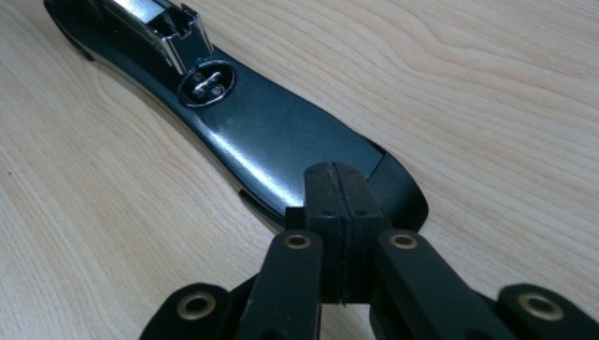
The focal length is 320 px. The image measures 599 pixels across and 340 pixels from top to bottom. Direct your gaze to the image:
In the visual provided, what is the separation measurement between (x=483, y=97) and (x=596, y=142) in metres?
0.048

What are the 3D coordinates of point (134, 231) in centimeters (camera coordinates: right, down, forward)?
(-6.8, 2.6, 13.3)

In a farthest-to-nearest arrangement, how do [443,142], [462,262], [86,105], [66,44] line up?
[66,44] > [86,105] > [443,142] > [462,262]

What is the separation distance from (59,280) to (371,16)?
0.197 metres

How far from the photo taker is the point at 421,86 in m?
0.155

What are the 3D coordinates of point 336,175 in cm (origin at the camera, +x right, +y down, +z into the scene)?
(1.0, 0.2, 8.7)

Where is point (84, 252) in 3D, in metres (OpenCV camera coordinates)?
(-0.088, 0.034, 0.131)

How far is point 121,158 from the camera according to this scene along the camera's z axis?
0.151 meters

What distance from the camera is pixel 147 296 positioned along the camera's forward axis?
4.73 inches

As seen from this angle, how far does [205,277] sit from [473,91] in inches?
5.70

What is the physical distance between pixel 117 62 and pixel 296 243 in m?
0.150

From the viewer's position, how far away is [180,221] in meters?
0.133

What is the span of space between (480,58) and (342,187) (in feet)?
0.419

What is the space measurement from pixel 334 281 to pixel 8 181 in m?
0.165

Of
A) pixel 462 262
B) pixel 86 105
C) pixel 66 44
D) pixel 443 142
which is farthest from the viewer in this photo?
pixel 66 44

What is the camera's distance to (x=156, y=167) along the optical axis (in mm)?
147

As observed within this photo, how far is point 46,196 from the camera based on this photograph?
14.5cm

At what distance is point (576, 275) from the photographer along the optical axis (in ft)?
0.361

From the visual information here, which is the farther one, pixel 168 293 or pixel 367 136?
pixel 367 136

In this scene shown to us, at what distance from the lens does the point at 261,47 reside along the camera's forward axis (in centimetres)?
17.8

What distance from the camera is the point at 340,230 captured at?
7.1 cm
